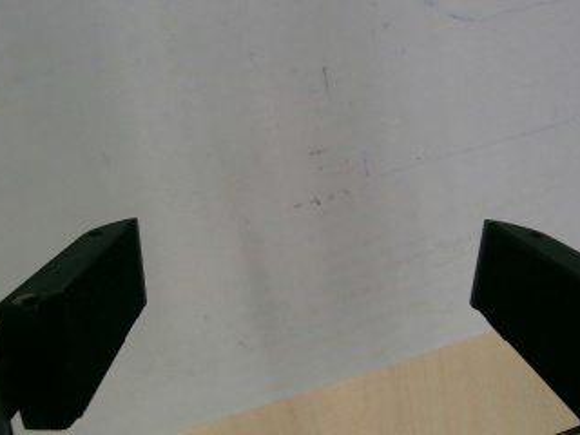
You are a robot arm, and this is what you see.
How far is it from the spot at pixel column 111, row 118 over to the spot at pixel column 334, row 28 (metres)? Tell me briefly.
Somewhere around 0.127 m.
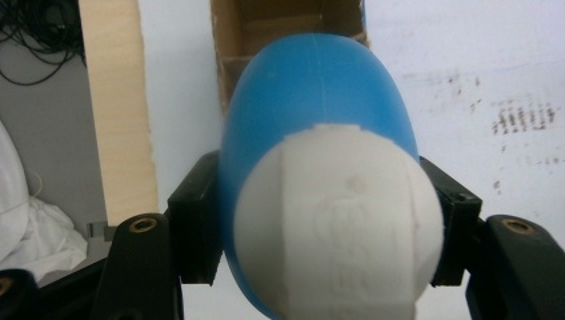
How far is it from the spot at pixel column 387, row 18 over to the spot at pixel column 501, row 27 (metres)? Tell me briefly.
Somewhere around 0.135 m.
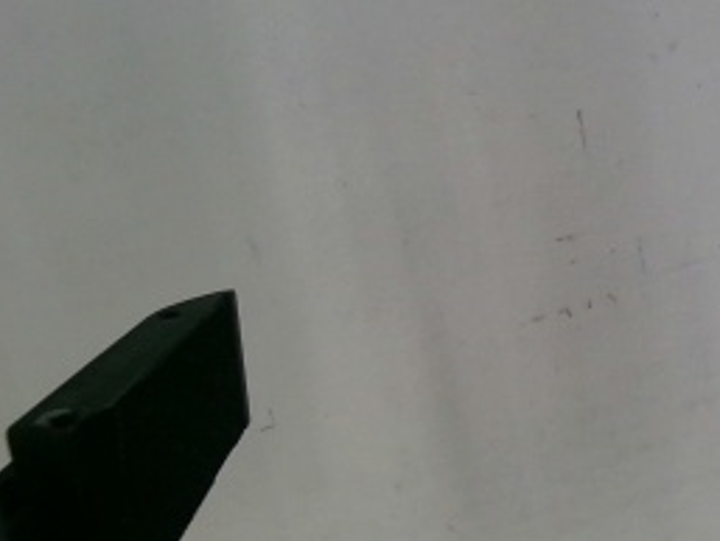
How far is it from the spot at pixel column 701, row 449 over to the spot at pixel column 399, row 514 (metres)? Tell me briefly.
Somewhere around 0.123 m.
